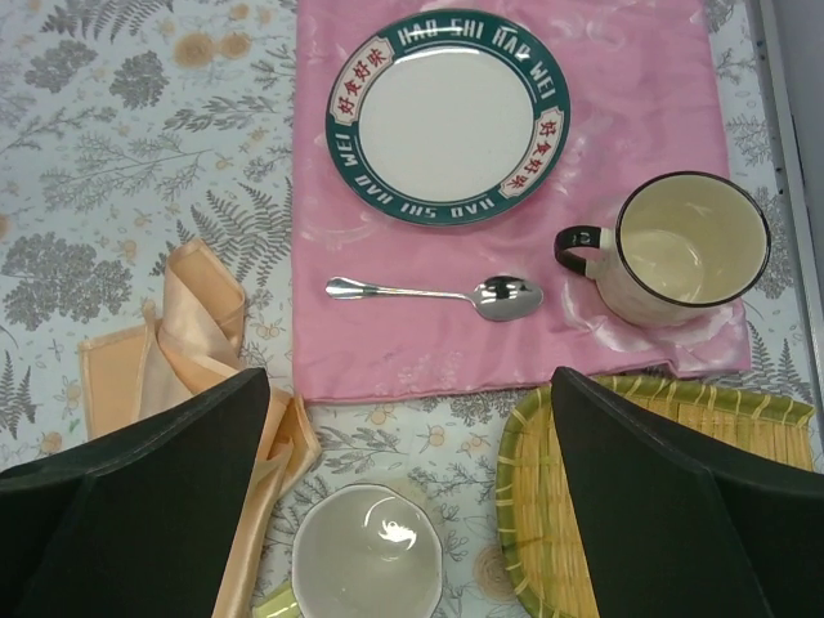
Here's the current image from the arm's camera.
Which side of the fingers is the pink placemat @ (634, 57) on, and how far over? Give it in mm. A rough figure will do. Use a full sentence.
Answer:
The horizontal offset in the image from the tool tip to the pink placemat @ (634, 57) is 184 mm to the right.
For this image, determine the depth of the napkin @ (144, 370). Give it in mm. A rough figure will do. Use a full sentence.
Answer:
The scene depth at the napkin @ (144, 370) is 387 mm.
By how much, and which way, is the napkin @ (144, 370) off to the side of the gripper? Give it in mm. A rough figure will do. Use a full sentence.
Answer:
The TCP must translate sideways to align with the napkin @ (144, 370), by 205 mm to the left.
